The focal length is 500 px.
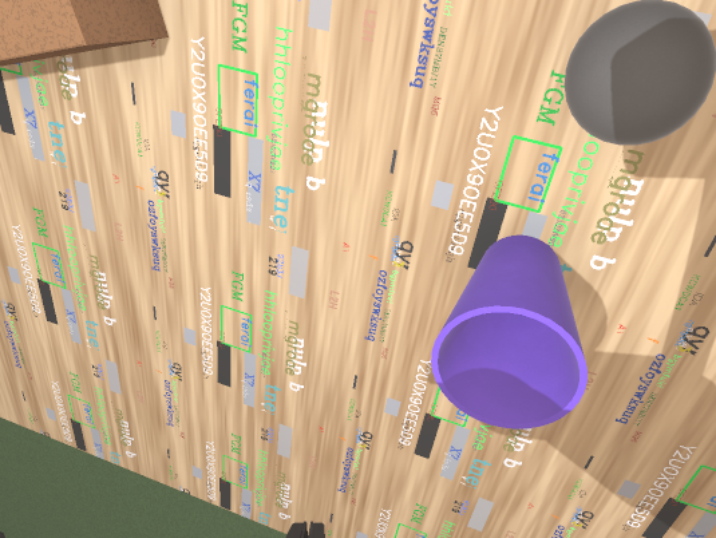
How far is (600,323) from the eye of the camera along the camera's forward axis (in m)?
0.287

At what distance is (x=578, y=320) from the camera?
29.1 cm

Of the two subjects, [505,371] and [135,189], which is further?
[135,189]

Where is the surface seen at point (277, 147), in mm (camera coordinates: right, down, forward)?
(-48, -74, 308)

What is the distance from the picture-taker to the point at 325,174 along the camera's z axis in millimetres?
305

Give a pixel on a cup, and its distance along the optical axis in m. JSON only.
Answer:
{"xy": [513, 348], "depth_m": 0.264}

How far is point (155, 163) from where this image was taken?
0.345 metres

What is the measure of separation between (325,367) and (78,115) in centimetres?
24.4

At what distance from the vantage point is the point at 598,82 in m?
0.187

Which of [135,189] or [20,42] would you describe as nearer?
[20,42]

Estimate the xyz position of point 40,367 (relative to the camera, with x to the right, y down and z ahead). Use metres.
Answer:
(-0.310, 0.096, 0.511)

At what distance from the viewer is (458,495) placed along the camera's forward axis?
0.397 meters

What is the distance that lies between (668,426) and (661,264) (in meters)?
0.115

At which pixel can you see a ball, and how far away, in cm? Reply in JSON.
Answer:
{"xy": [640, 72], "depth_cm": 17.7}

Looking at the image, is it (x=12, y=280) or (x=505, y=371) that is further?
(x=12, y=280)

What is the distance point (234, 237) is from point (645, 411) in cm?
29.3

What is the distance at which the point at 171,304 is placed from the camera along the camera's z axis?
0.405 metres

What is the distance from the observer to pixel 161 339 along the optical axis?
42.9 cm

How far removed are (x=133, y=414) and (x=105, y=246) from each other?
185mm
